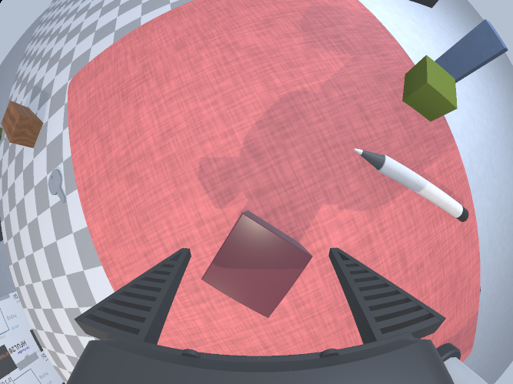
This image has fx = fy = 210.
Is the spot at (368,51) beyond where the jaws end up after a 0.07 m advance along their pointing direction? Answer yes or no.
Yes.
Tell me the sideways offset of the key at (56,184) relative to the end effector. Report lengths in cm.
Estimate: 21.3 cm left.
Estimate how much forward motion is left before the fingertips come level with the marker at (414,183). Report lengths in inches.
About 1.4 in along the axis.
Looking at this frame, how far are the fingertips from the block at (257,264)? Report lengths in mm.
The block at (257,264) is 8 mm away.
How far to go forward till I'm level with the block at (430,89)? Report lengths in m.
The block at (430,89): 0.044 m.
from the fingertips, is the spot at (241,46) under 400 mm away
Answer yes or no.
Yes.
